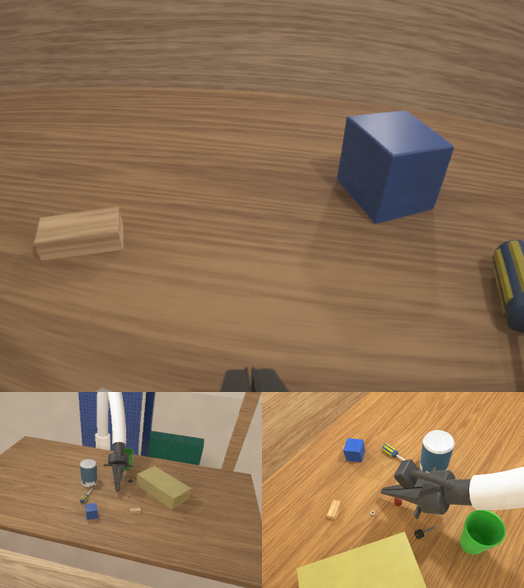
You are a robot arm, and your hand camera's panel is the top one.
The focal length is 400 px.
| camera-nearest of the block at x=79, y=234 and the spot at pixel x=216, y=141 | The block at x=79, y=234. |
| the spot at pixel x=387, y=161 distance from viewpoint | 0.19 m. |
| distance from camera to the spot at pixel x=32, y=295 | 0.16 m. |
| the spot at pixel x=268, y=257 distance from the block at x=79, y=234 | 0.09 m. |
